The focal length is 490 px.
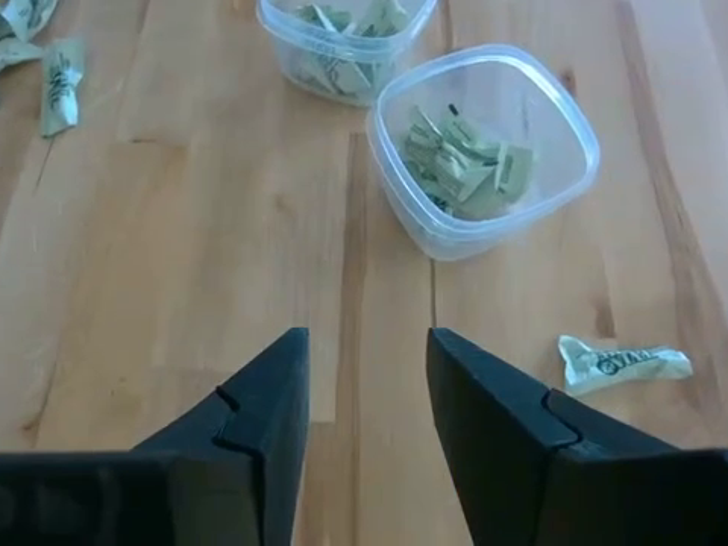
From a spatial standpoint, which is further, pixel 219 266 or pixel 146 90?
pixel 146 90

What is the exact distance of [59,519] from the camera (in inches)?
1.33

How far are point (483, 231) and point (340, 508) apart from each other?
0.128 metres

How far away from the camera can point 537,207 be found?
0.201 metres

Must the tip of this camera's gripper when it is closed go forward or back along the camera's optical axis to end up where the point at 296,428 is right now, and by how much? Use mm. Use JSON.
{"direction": "back", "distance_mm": 27}

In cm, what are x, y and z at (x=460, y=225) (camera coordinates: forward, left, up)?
(19.6, -3.7, 1.9)

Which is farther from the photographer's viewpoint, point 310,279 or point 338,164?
point 338,164

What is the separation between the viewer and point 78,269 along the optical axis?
0.777ft

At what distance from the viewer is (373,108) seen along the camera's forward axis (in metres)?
0.214

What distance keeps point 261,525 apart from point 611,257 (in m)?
0.243

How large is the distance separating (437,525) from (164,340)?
145 mm

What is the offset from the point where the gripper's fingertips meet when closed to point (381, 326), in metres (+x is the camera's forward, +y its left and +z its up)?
(0.126, -0.005, -0.007)

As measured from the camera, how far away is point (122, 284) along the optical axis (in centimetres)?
23.5

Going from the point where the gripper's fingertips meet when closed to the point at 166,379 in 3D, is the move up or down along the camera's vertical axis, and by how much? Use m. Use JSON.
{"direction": "down", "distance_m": 0.031}

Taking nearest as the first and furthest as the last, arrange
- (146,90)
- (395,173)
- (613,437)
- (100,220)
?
(613,437)
(395,173)
(100,220)
(146,90)

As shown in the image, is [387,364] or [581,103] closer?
[387,364]

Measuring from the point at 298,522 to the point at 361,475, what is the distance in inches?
1.28

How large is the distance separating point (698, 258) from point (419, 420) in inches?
6.50

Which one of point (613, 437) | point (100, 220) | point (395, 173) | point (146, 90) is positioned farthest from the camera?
point (146, 90)

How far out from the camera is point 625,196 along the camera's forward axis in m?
0.270

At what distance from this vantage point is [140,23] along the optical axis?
11.65 inches

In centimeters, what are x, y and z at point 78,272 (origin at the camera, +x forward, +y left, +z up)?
(23.6, 14.2, 0.0)

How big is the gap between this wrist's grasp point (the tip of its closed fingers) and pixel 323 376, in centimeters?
12.2

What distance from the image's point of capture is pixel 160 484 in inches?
1.30

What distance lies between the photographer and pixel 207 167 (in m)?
0.262

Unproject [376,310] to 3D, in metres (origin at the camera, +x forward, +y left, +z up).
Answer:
(0.239, -0.006, -0.018)

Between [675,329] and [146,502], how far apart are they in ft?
0.873
